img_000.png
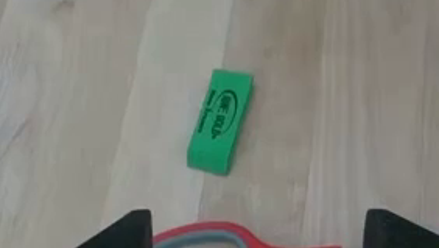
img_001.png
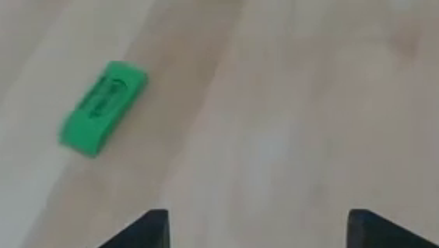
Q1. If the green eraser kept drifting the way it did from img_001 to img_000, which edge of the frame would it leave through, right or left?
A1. Right.

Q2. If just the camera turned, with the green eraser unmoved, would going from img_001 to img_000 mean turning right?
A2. No.

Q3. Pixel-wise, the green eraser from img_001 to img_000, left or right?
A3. Right.

